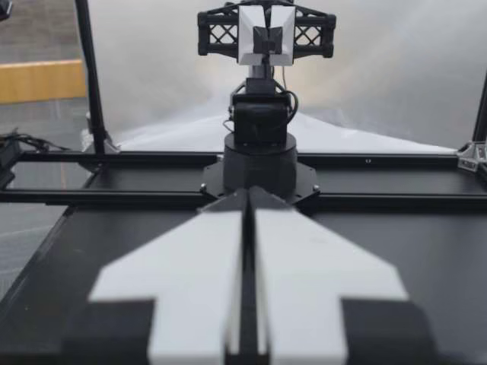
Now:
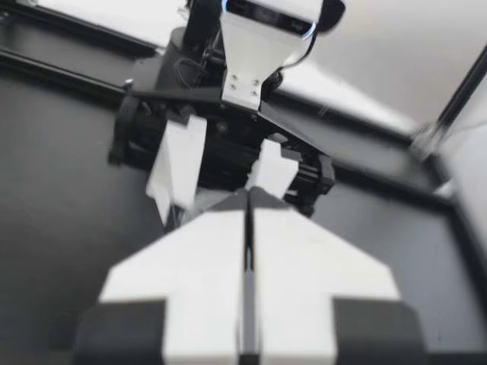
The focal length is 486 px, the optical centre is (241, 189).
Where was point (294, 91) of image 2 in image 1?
[340, 151]
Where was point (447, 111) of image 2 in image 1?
[479, 124]
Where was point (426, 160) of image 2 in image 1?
[477, 169]
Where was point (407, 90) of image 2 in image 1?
[439, 118]
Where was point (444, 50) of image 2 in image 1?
[456, 77]
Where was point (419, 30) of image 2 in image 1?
[429, 69]
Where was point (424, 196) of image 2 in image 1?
[478, 199]
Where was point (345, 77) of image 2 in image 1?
[383, 126]
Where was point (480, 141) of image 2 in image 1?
out of view
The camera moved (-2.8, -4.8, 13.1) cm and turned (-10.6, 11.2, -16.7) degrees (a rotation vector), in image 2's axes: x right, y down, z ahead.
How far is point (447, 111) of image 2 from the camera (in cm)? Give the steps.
In image 1: (479, 124)
Lens distortion: small
With the camera's turn undone = (479, 124) rotated by (10.6, -11.2, 16.7) degrees = (397, 95)
Parallax in x = 397 - 447 = -50 px
Pixels from centre = 397 - 241 = 156 px
Depth = (focal length * move right - pixels from centre * move ahead) / parallax = (486 * (-2.8) - 156 * 13.1) / (-50) = (-1360.8 - 2043.6) / (-50) = -3404.4 / (-50) = 68.1 cm
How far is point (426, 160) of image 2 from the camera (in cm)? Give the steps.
In image 1: (477, 169)
Lens distortion: small
With the camera's turn undone = (477, 169) rotated by (10.6, -11.2, 16.7) degrees = (380, 135)
Parallax in x = 380 - 426 = -46 px
Pixels from centre = 380 - 241 = 139 px
Depth = (focal length * move right - pixels from centre * move ahead) / parallax = (486 * (-2.8) - 139 * 13.1) / (-46) = (-1360.8 - 1820.9) / (-46) = -3181.7 / (-46) = 69.2 cm
